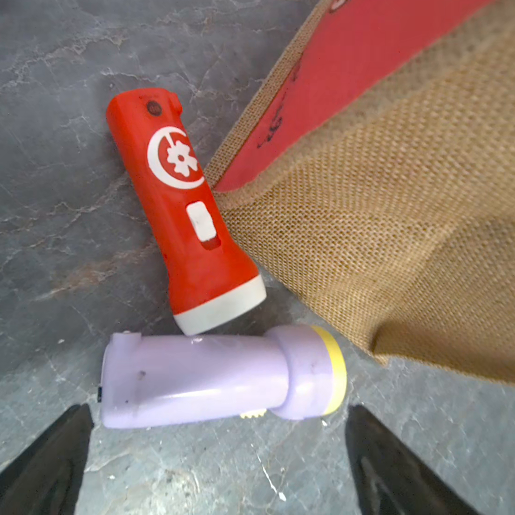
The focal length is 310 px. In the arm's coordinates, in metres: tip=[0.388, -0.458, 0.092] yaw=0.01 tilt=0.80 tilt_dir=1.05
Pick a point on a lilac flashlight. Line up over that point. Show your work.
Lilac flashlight: pixel (170, 380)
Spot straight below the gripper: (169, 383)
Offset right in the picture ≈ 0.000 m
Offset up in the picture ≈ 0.001 m
Picture right, in the arm's axes = (cos(yaw), sin(yaw)) = (cos(0.01), sin(0.01)) = (1.000, 0.010)
Picture up, in the arm's axes = (-sin(yaw), cos(yaw)) = (-0.010, 1.000)
Move = offset right · picture right + offset up · picture up = 0.000 · (1.000, 0.010) + 0.001 · (-0.010, 1.000) = (0.000, 0.001) m
Target = tip + move = (0.388, -0.458) + (0.000, 0.001) = (0.388, -0.457) m
Length of the move = √(0.000² + 0.001²) = 0.001 m
Lined up before moving (within 0.02 m)? 0.001 < 0.02, so yes
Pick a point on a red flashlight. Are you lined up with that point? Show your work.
Red flashlight: pixel (216, 287)
Spot straight below the gripper: (169, 383)
Offset right in the picture ≈ 0.018 m
Offset up in the picture ≈ 0.038 m
Picture right, in the arm's axes = (cos(yaw), sin(yaw)) = (cos(0.01), sin(0.01)) = (1.000, 0.010)
Picture up, in the arm's axes = (-sin(yaw), cos(yaw)) = (-0.010, 1.000)
Move = offset right · picture right + offset up · picture up = 0.018 · (1.000, 0.010) + 0.038 · (-0.010, 1.000) = (0.018, 0.038) m
Target = tip + move = (0.388, -0.458) + (0.018, 0.038) = (0.406, -0.420) m
Length of the move = √(0.018² + 0.038²) = 0.042 m
Lined up (within 0.02 m)? 0.042 ≥ 0.02, so no
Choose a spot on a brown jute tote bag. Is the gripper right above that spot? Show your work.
Brown jute tote bag: pixel (437, 172)
Spot straight below the gripper: (169, 383)
Offset right in the picture ≈ 0.076 m
Offset up in the picture ≈ 0.075 m
Picture right, in the arm's axes = (cos(yaw), sin(yaw)) = (cos(0.01), sin(0.01)) = (1.000, 0.010)
Picture up, in the arm's axes = (-sin(yaw), cos(yaw)) = (-0.010, 1.000)
Move = offset right · picture right + offset up · picture up = 0.076 · (1.000, 0.010) + 0.075 · (-0.010, 1.000) = (0.075, 0.076) m
Target = tip + move = (0.388, -0.458) + (0.075, 0.076) = (0.463, -0.382) m
Length of the move = √(0.075² + 0.076²) = 0.107 m
Lined up (within 0.02 m)? 0.107 ≥ 0.02, so no
